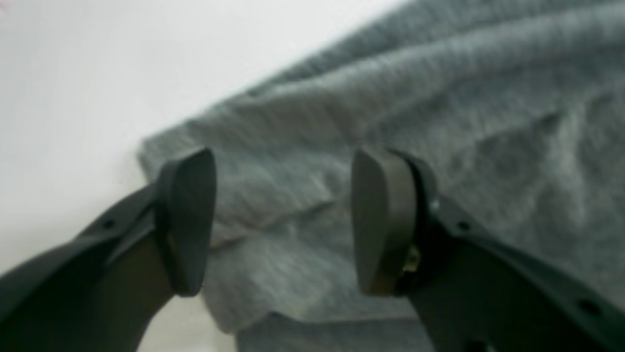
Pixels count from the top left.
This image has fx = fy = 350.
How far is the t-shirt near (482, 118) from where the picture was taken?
Estimated at 15.8 cm.
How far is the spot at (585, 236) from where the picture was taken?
Estimated at 16.5 cm.
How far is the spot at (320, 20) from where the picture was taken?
Estimated at 17.1 cm.
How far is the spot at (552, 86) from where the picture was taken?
Estimated at 15.1 cm.
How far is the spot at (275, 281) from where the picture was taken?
Estimated at 17.6 cm.
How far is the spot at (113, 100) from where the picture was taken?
Estimated at 20.3 cm.
